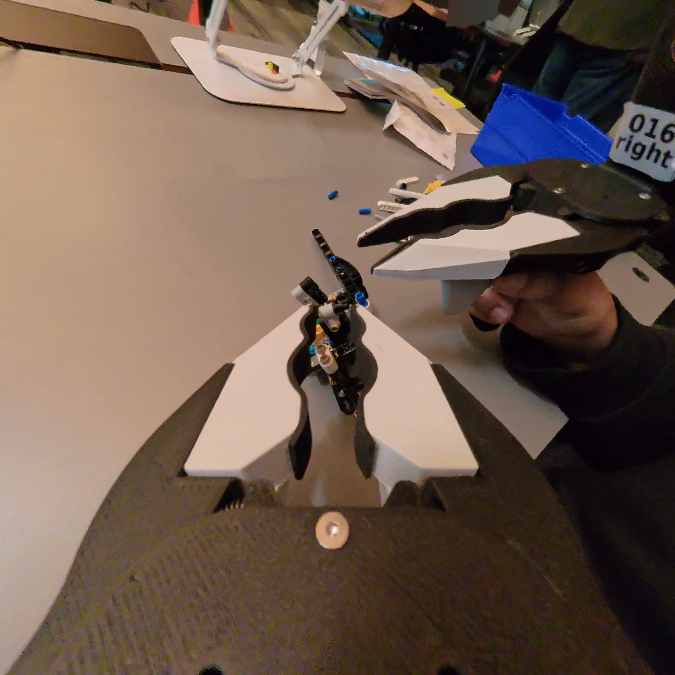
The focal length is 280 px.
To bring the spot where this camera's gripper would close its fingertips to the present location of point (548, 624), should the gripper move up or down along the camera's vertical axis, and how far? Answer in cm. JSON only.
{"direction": "down", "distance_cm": 5.5}

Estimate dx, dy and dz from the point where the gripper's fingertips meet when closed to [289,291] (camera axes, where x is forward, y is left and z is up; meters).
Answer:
(0.086, 0.040, 0.024)

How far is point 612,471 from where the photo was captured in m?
0.238

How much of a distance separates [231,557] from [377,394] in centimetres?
5.1

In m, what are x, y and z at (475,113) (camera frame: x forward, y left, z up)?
(1.992, -0.973, 1.577)

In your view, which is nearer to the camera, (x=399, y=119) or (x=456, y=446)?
(x=456, y=446)

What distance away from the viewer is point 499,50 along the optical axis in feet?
6.769

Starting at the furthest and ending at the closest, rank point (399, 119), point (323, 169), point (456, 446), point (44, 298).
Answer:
point (399, 119) > point (323, 169) > point (44, 298) > point (456, 446)

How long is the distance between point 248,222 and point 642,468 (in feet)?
1.271

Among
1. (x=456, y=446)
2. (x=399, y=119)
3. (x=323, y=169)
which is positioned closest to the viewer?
(x=456, y=446)

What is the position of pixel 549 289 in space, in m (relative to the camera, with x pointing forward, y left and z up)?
(0.180, -0.135, 0.031)

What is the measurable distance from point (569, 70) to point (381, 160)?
1611 mm

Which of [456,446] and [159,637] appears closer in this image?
[159,637]

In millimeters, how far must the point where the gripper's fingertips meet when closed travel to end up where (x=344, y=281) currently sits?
54

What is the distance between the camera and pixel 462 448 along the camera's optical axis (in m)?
0.069

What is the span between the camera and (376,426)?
7.4 cm

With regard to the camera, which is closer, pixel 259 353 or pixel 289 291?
pixel 259 353

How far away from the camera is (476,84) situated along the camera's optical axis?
1954 millimetres

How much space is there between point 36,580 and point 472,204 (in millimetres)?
276

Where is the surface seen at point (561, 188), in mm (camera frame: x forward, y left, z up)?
(160, -127, 84)

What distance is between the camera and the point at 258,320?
215mm

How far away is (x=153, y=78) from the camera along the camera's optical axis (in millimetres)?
340

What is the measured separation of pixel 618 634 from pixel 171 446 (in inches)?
3.47

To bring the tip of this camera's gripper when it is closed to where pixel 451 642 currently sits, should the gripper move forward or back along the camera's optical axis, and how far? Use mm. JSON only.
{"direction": "back", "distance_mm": 114}

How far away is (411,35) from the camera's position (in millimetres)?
2024

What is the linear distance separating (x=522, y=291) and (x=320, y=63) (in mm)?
574

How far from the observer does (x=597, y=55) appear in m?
1.171
